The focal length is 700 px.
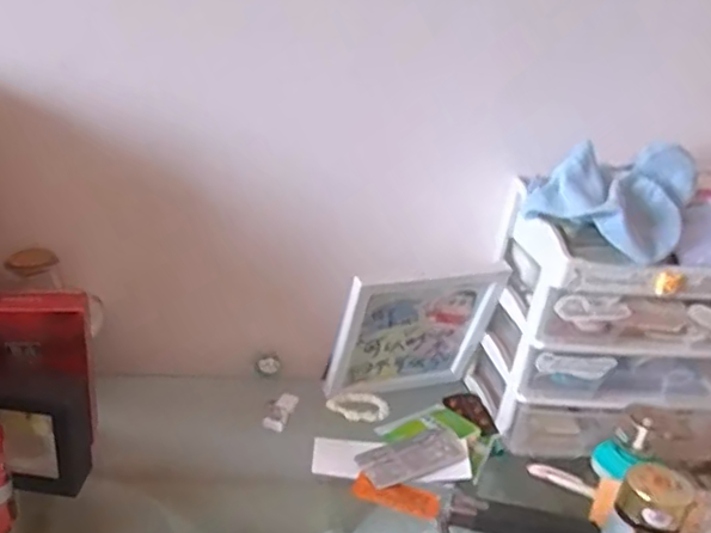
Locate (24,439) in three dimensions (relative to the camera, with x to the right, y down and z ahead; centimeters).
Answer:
(-30.8, 16.0, 60.2)

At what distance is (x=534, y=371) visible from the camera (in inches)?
27.89

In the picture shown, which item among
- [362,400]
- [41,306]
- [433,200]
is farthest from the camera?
[433,200]

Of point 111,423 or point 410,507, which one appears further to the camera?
point 111,423

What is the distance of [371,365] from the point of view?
792mm

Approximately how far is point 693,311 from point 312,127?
1.362ft

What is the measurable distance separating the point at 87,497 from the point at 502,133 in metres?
0.672

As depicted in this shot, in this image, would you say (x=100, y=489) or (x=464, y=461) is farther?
(x=100, y=489)

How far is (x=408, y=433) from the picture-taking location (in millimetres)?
732

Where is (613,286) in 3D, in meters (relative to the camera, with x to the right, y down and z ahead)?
(0.226, 0.022, 0.682)

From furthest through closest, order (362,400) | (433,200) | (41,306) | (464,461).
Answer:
(433,200), (362,400), (464,461), (41,306)

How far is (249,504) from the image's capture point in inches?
34.15

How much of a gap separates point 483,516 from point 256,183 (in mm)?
423

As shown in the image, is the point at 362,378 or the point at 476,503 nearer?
the point at 476,503

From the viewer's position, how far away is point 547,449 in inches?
29.79

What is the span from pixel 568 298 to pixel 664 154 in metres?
0.164

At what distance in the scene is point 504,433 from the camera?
73.9cm

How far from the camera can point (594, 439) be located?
2.443ft

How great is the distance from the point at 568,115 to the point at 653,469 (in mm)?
443

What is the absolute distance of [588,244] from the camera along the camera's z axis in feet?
2.266

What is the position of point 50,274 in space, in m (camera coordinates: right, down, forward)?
(-0.315, 0.008, 0.687)

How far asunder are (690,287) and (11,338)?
61.7cm

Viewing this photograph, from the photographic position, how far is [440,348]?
82.5 cm
